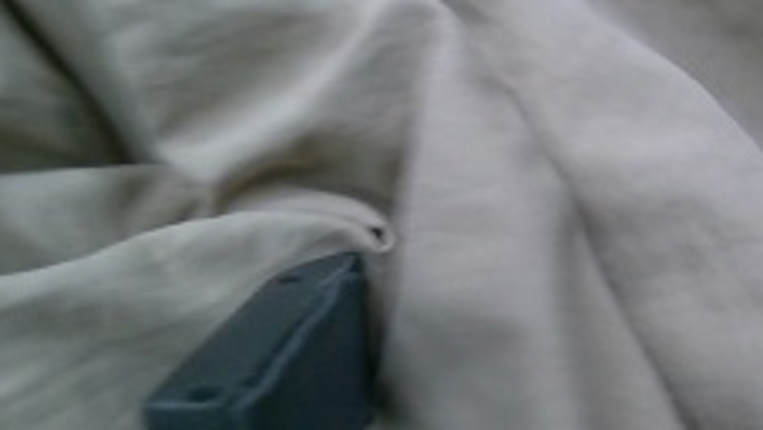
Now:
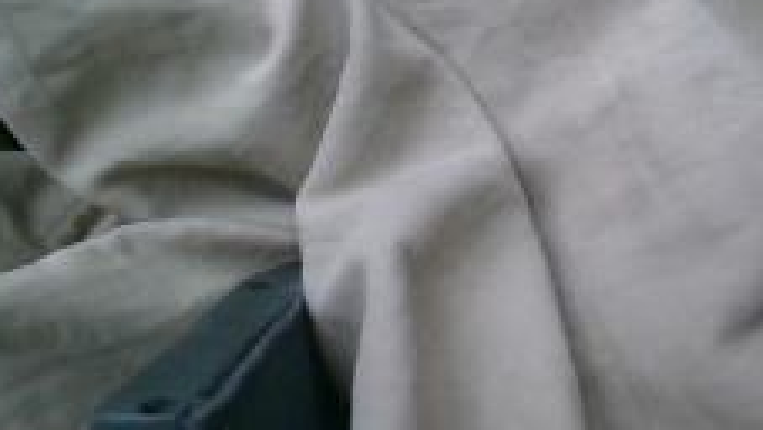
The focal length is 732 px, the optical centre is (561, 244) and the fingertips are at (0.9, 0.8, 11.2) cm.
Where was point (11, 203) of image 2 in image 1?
[115, 214]
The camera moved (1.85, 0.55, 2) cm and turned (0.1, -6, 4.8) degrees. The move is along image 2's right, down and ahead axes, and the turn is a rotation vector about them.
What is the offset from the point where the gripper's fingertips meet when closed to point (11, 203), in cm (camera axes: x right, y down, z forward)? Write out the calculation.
Match in image 1: (115, 214)
Lens distortion: small
Corrected for the turn = (115, 214) rotated by (-0.1, 6, -4.8) degrees = (213, 249)
Parallax in x = 213 - 11 = 202 px
Pixels from centre = 213 - 561 = -348 px
Depth = (focal length × move right - pixels from centre × move ahead) / parallax = (732 × 1.85 - (-348) × 2) / 202 = (1354.2 - (-696)) / 202 = 2050.2 / 202 = 10.1 cm
Right of the camera = (x - centre x) × depth / focal length = (11 - 561) × 10.1 / 732 = -7.6 cm
Down from the camera = (y - centre y) × depth / focal length = (203 - 244) × 10.1 / 732 = -0.6 cm
Offset = (right, down, depth) - fingertips = (-7.6, -0.6, 10.1) - (0.9, 0.8, 11.2) = (-8.5, -1.4, -1.1) cm
Would the fingertips close on that exact spot? no
